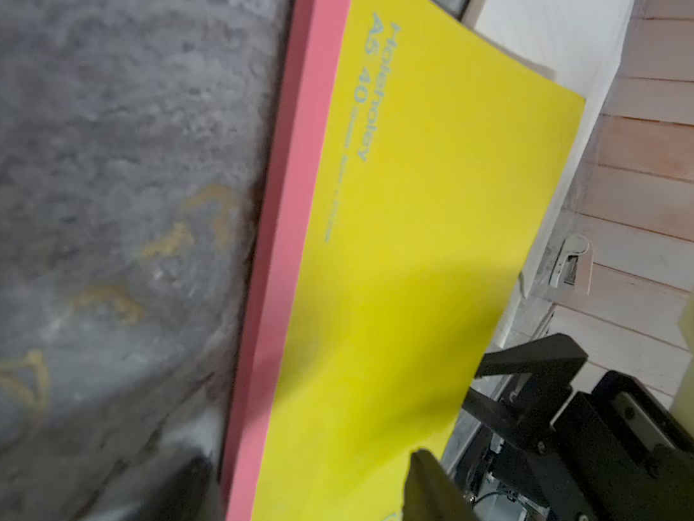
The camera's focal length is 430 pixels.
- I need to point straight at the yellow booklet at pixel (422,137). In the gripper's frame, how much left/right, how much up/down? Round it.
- Aligning the claw with the yellow booklet at pixel (422,137) in gripper coordinates takes 3 centimetres right and 6 centimetres up.
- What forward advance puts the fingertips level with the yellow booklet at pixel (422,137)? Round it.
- Moving straight along its axis, the tool tip reaches the level of the yellow booklet at pixel (422,137) after 5 centimetres.
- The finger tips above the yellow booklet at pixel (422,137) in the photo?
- No.
